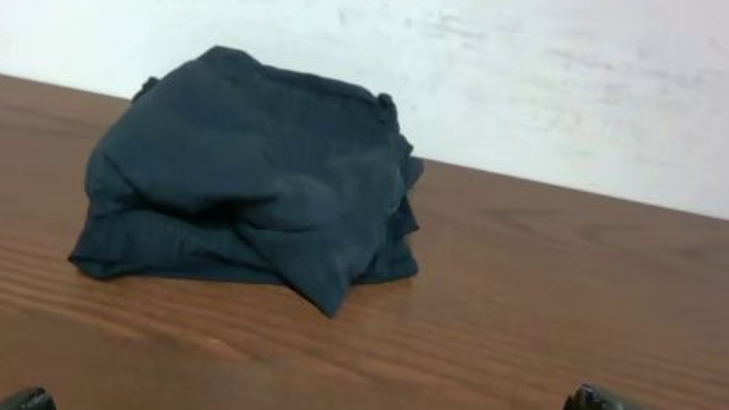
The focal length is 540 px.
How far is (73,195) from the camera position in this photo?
406 millimetres

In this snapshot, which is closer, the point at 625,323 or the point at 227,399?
the point at 227,399

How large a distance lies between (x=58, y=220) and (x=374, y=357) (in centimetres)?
25.0

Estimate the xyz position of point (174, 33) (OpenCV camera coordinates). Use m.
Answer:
(-0.202, -0.181, 0.556)

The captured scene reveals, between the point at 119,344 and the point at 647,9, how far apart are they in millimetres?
554

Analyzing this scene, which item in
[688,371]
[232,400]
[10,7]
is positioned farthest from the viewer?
[10,7]

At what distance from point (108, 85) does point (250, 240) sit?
0.352 m

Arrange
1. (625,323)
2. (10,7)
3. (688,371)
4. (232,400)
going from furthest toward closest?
(10,7)
(625,323)
(688,371)
(232,400)

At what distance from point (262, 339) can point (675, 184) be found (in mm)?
533

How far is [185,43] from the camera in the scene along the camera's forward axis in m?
0.561

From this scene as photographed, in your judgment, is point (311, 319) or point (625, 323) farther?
point (625, 323)

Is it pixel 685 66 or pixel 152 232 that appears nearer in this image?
pixel 152 232

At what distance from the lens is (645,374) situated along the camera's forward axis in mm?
383

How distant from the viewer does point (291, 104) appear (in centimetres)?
47.3

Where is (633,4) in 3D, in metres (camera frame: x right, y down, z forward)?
(0.257, -0.193, 0.548)

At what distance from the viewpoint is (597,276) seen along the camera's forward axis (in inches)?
19.10

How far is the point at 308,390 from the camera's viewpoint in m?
0.299

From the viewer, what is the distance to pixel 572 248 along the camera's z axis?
0.517 metres

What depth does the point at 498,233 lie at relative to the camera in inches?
20.07

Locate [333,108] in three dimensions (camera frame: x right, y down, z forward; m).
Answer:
(-0.030, -0.086, 0.485)

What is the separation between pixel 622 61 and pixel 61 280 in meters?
0.551

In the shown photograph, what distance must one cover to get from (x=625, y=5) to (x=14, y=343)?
1.921 ft

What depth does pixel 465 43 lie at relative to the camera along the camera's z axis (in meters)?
0.564
